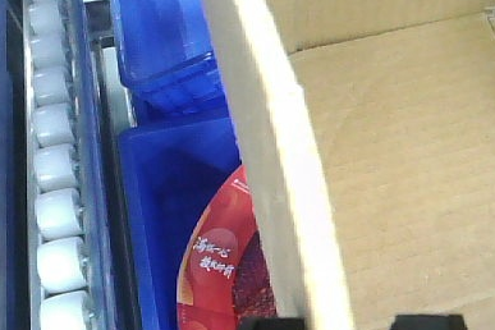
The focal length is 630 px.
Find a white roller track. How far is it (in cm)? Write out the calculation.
Pixel: (58, 270)
Edge pixels: (56, 241), (64, 290)
Size in pixels = sqrt((64 - 56)^2 + (290 - 241)^2) = 50 px
Real size: about 3.3 cm
Distance = focal length * real size / size in pixels = 630 * 3.3 / 50 = 41.6 cm
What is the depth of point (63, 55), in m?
0.507
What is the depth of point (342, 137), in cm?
32.9
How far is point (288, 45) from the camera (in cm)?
36.4
